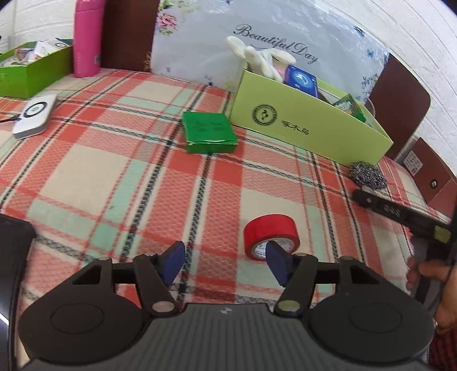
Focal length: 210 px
Operator: Quick one: depth of the green packet in centimetres? Number only.
Robot: 24.7
Operator: Guess how far the lime box is from the lens. [centimetres] Number only.
Robot: 28.2
Operator: What would you say the width of the green packet is in centimetres? Number only.
Robot: 6.4
Operator: Any idea how far the green packet at pixel (x=208, y=133) is from the lime box at pixel (x=300, y=120) in centimetres? Number only.
Robot: 13.7
Operator: Let me know the depth of the pink bottle. [centimetres] Number only.
Robot: 26.5
